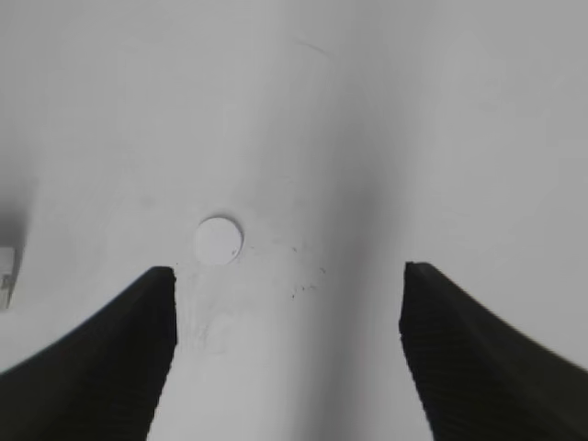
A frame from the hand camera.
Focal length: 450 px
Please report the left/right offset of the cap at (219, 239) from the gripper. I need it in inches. 2.2 to the left
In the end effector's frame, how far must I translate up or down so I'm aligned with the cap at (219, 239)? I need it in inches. 4.1 down
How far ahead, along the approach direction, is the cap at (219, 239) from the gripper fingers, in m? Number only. 0.223
